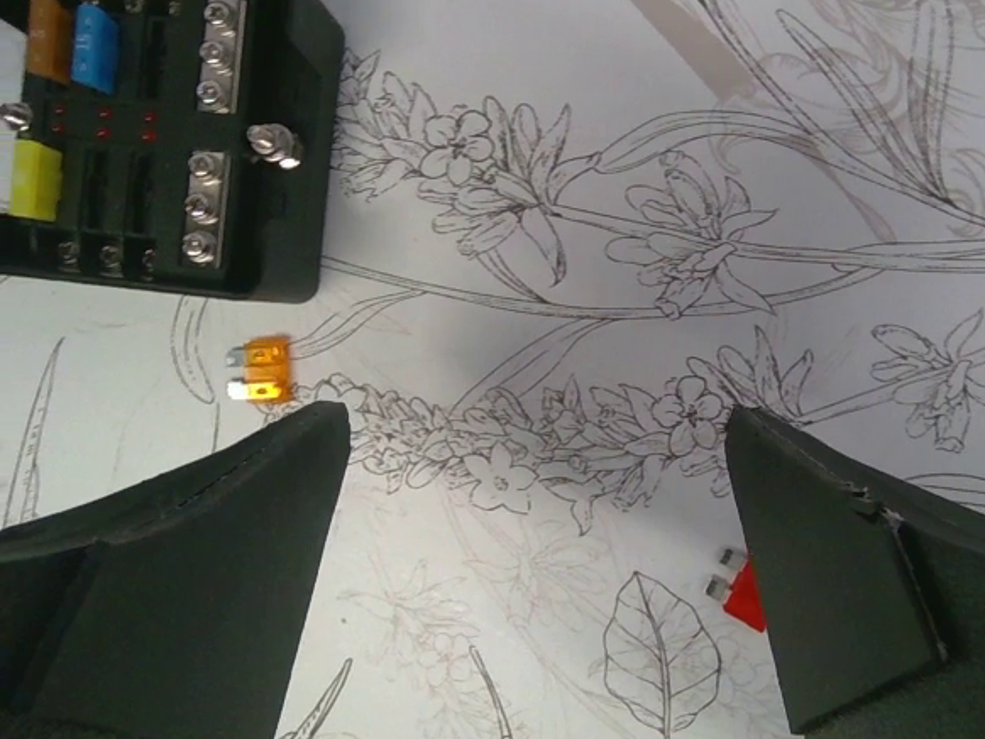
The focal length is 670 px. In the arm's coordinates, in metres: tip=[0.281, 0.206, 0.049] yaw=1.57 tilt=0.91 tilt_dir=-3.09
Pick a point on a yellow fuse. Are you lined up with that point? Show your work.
Yellow fuse: pixel (36, 176)
Spot straight below the gripper: (536, 408)
Gap right in the image ≈ -0.125 m
Gap up in the image ≈ 0.060 m
Image right, in the arm's axes = (cos(yaw), sin(yaw)) = (cos(1.57), sin(1.57)) = (0.001, 1.000)
Image up, in the arm's axes = (-sin(yaw), cos(yaw)) = (-1.000, 0.001)
Move = gap right × image right + gap up × image up = -0.125 × (0.001, 1.000) + 0.060 × (-1.000, 0.001) = (-0.060, -0.125) m
New position = tip + move = (0.281, 0.206) + (-0.060, -0.125) = (0.221, 0.081) m
Distance to move = √((-0.060)² + (-0.125)²) = 0.139 m
Lined up (within 0.02 m)? 0.139 ≥ 0.02, so no
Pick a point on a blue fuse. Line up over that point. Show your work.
Blue fuse: pixel (95, 56)
Spot straight below the gripper: (536, 408)
Gap right in the image ≈ -0.108 m
Gap up in the image ≈ 0.089 m
Image right, in the arm's axes = (cos(yaw), sin(yaw)) = (cos(1.57), sin(1.57)) = (0.001, 1.000)
Image up, in the arm's axes = (-sin(yaw), cos(yaw)) = (-1.000, 0.001)
Move = gap right × image right + gap up × image up = -0.108 × (0.001, 1.000) + 0.089 × (-1.000, 0.001) = (-0.089, -0.108) m
New position = tip + move = (0.281, 0.206) + (-0.089, -0.108) = (0.192, 0.098) m
Distance to move = √((-0.089)² + (-0.108)²) = 0.140 m
Lined up before the move (within 0.02 m)? 0.140 ≥ 0.02, so no
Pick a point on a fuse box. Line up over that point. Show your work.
Fuse box: pixel (171, 117)
Spot straight below the gripper: (536, 408)
Gap right in the image ≈ -0.093 m
Gap up in the image ≈ 0.076 m
Image right, in the arm's axes = (cos(yaw), sin(yaw)) = (cos(1.57), sin(1.57)) = (0.001, 1.000)
Image up, in the arm's axes = (-sin(yaw), cos(yaw)) = (-1.000, 0.001)
Move = gap right × image right + gap up × image up = -0.093 × (0.001, 1.000) + 0.076 × (-1.000, 0.001) = (-0.076, -0.093) m
New position = tip + move = (0.281, 0.206) + (-0.076, -0.093) = (0.205, 0.113) m
Distance to move = √((-0.076)² + (-0.093)²) = 0.120 m
Lined up before the move (within 0.02 m)? 0.120 ≥ 0.02, so no
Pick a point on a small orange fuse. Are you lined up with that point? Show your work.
Small orange fuse: pixel (264, 383)
Spot straight below the gripper: (536, 408)
Gap right in the image ≈ -0.079 m
Gap up in the image ≈ 0.007 m
Image right, in the arm's axes = (cos(yaw), sin(yaw)) = (cos(1.57), sin(1.57)) = (0.001, 1.000)
Image up, in the arm's axes = (-sin(yaw), cos(yaw)) = (-1.000, 0.001)
Move = gap right × image right + gap up × image up = -0.079 × (0.001, 1.000) + 0.007 × (-1.000, 0.001) = (-0.007, -0.079) m
New position = tip + move = (0.281, 0.206) + (-0.007, -0.079) = (0.274, 0.127) m
Distance to move = √((-0.007)² + (-0.079)²) = 0.079 m
Lined up (within 0.02 m)? 0.079 ≥ 0.02, so no
